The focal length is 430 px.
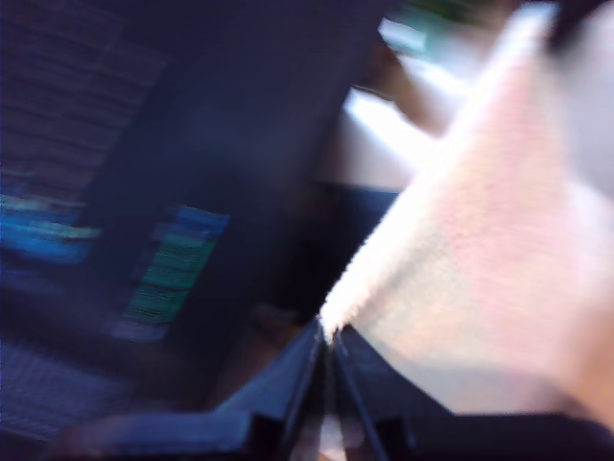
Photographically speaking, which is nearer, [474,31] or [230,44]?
[230,44]

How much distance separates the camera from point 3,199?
0.270 meters

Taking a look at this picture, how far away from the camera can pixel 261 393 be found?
0.287ft

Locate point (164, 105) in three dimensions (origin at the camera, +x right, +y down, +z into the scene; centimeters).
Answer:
(-10.9, -9.5, 31.8)

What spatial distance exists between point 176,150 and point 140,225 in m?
0.061

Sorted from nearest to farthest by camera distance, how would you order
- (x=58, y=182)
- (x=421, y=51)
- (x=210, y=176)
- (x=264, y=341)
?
1. (x=58, y=182)
2. (x=210, y=176)
3. (x=264, y=341)
4. (x=421, y=51)

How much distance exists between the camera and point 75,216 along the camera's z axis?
0.288m

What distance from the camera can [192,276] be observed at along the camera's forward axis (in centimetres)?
33.6

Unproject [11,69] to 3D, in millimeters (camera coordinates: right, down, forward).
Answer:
(-192, -105, 275)

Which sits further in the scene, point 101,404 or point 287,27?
point 287,27

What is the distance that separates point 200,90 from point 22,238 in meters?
0.160

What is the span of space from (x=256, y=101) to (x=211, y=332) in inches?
7.63

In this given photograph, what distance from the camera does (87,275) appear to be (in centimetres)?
29.0

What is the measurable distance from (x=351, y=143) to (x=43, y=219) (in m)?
0.403

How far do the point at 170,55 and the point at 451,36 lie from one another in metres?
0.413

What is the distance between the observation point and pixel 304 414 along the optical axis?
0.300 feet

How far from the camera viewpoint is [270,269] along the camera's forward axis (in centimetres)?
37.9

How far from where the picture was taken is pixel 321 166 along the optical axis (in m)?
0.414

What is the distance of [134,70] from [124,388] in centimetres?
22.4

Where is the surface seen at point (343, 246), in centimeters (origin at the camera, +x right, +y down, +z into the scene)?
(3.4, 1.2, 49.0)

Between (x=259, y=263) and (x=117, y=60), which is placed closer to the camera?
(x=117, y=60)

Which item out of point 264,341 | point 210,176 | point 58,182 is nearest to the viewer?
point 58,182

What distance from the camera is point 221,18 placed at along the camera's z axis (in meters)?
0.344
